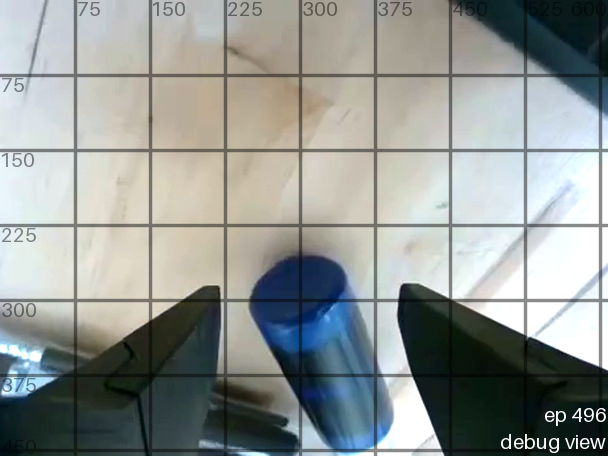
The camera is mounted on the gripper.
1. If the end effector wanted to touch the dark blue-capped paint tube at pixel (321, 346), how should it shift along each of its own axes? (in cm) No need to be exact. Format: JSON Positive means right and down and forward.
{"right_cm": 0, "down_cm": 2, "forward_cm": 2}
